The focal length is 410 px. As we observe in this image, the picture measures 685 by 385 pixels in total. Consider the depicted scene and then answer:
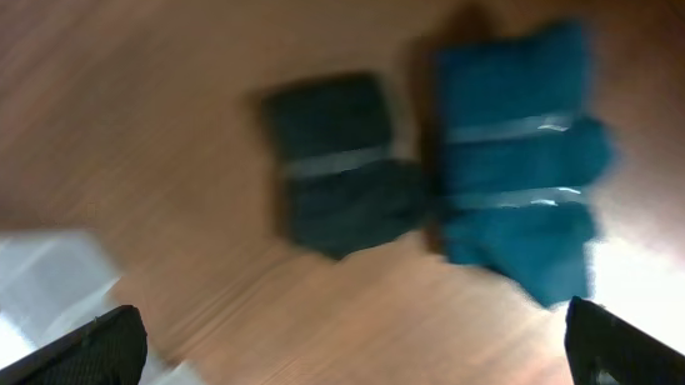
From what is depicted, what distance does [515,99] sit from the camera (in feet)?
1.06

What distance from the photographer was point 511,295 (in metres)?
0.39

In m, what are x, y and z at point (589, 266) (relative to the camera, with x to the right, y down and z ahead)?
(0.206, 0.062, 0.341)

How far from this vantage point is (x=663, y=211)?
1.267ft

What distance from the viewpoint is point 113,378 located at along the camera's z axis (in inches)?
3.29

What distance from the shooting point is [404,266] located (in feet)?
1.29

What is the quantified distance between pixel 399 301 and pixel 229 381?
0.610ft

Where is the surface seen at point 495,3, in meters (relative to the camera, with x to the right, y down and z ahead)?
(0.145, -0.180, 0.379)

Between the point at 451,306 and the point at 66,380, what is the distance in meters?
0.37

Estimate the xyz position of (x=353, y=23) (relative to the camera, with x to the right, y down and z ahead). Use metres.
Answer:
(0.010, -0.162, 0.382)

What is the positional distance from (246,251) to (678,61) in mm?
447

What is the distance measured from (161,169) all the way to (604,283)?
442 millimetres

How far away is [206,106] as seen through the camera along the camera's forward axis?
38.9 cm

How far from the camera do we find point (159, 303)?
15.77 inches

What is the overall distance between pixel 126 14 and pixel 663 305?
590 millimetres

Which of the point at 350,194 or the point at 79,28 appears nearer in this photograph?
the point at 350,194

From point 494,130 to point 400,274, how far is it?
159 mm

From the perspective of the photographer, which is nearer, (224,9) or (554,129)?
(554,129)

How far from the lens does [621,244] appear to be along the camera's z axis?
0.39 m

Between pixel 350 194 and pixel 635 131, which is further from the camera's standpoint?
pixel 635 131

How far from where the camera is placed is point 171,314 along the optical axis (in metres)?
0.40
